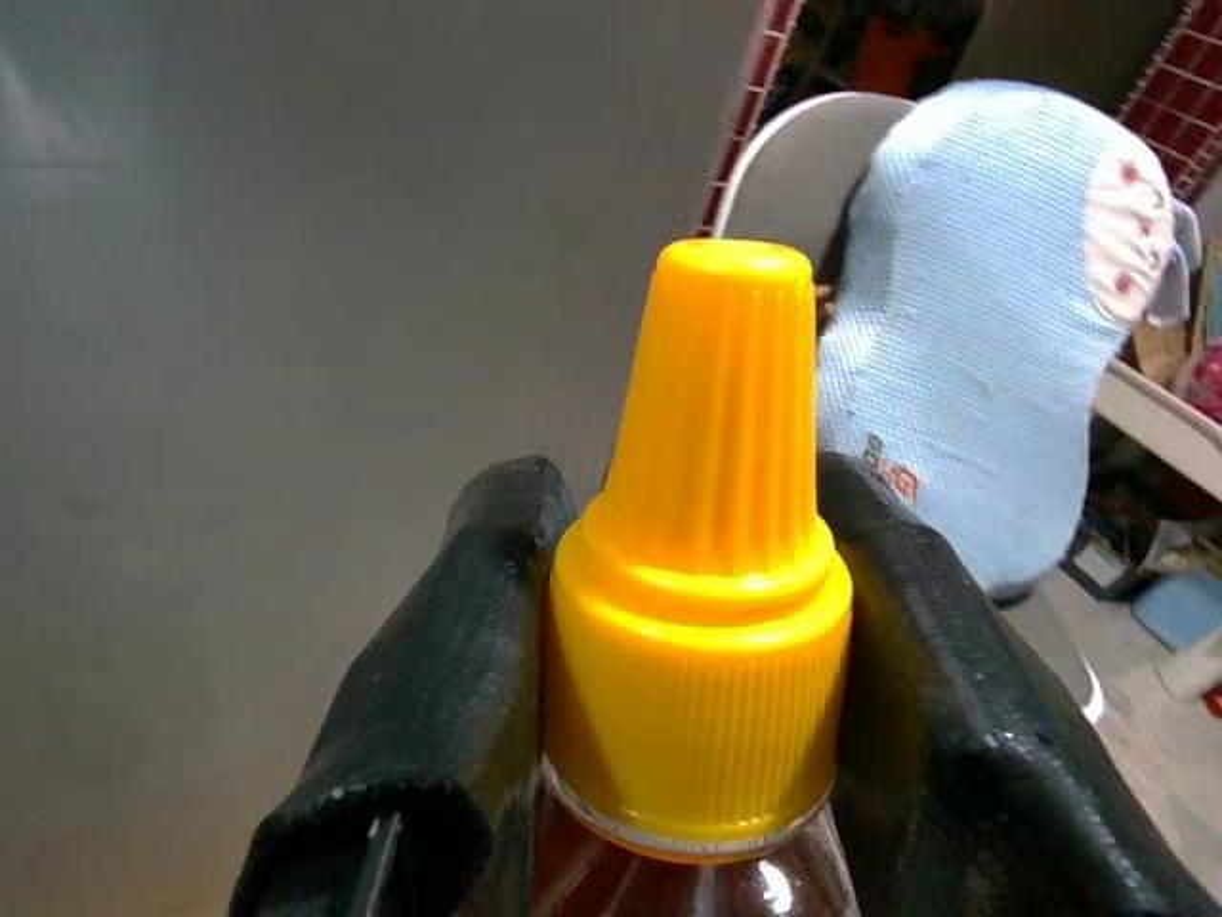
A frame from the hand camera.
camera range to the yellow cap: 65 millimetres
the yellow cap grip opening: 25 millimetres
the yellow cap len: 53 millimetres
